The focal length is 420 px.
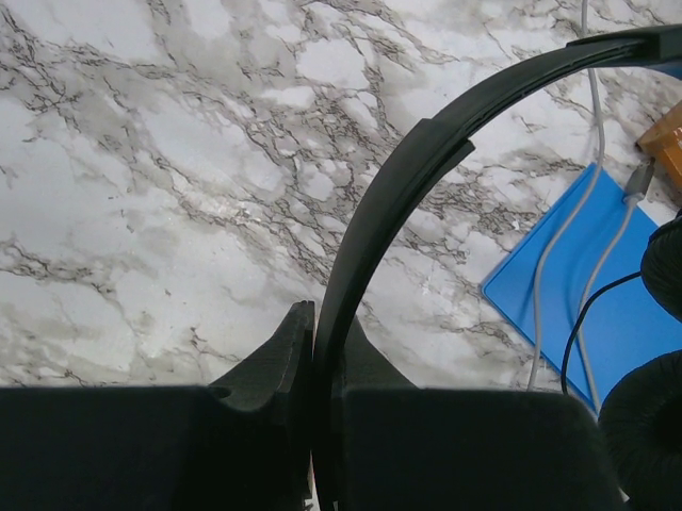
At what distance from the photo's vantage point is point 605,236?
363 millimetres

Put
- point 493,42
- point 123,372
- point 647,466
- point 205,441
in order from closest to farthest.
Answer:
1. point 205,441
2. point 647,466
3. point 123,372
4. point 493,42

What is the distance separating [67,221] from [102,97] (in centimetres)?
9.5

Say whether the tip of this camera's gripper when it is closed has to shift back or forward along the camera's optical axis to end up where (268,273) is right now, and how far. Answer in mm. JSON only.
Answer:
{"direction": "forward", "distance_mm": 175}

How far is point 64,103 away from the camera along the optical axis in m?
0.30

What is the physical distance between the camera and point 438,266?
1.140 ft

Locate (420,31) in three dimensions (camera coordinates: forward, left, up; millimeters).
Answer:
(343, -63, 190)

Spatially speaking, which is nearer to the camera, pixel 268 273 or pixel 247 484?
pixel 247 484

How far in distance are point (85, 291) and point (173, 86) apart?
6.48 inches

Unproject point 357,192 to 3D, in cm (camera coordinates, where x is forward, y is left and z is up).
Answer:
(33.5, -1.0, 5.5)

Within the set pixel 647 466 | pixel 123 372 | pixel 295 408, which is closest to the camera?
pixel 295 408

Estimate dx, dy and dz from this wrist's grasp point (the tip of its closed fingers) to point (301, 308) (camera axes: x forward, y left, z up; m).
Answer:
(-0.014, 0.007, 0.003)

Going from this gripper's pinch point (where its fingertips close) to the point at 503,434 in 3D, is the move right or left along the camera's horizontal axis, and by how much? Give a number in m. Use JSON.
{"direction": "right", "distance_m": 0.019}

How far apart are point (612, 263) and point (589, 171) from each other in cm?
8.3

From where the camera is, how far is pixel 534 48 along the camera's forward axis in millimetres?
360

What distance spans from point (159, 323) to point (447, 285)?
22.9 cm

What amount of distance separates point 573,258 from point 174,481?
0.39 metres

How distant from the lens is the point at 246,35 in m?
0.32

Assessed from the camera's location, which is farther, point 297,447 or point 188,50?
point 188,50

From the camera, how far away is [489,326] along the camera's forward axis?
0.36 meters

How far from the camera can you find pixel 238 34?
1.044 feet

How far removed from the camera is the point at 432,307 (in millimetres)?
347

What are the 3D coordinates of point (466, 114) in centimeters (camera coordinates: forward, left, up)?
(7.9, -2.3, 2.8)

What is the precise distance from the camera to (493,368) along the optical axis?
357 millimetres

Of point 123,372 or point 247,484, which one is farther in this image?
point 123,372

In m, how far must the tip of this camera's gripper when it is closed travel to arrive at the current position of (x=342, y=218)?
0.19
